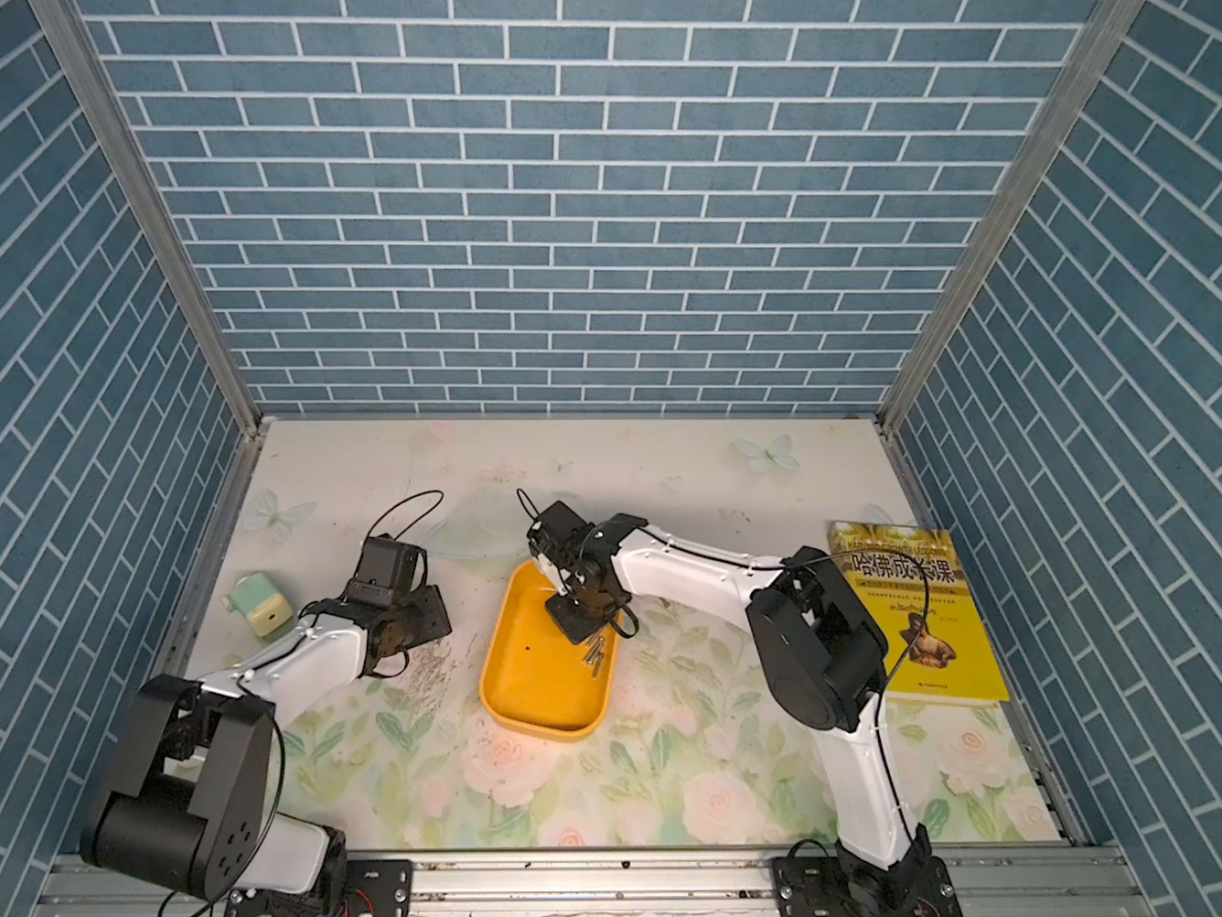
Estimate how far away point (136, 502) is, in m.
0.930
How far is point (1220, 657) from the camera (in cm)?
66.7
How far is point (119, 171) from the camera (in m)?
0.884
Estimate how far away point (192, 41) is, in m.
0.798
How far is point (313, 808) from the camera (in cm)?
81.4
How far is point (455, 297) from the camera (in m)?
1.075
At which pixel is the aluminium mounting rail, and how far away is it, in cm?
(1006, 892), 77.0 cm
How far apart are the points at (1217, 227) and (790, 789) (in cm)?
75.1
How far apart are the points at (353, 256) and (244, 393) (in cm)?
36.3
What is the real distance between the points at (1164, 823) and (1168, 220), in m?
0.649
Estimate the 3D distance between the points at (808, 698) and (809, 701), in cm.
0.4
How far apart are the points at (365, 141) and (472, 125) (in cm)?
14.5
